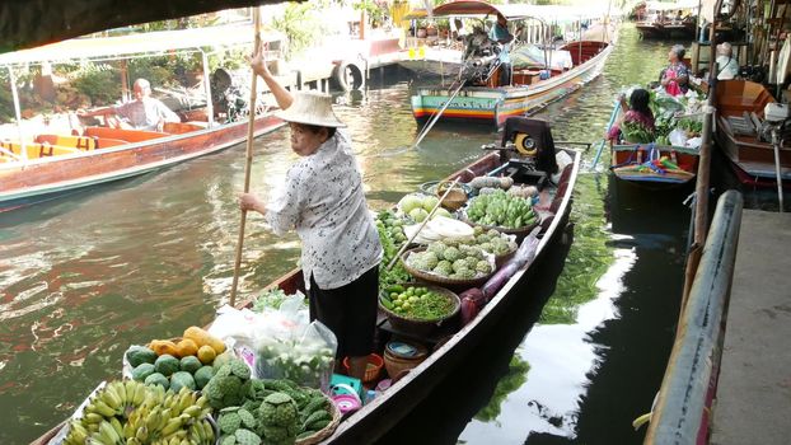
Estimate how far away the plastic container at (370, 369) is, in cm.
404.3
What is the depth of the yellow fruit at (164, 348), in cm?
297.3
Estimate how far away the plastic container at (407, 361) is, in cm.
403.9
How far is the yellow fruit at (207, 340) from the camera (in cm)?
310.4
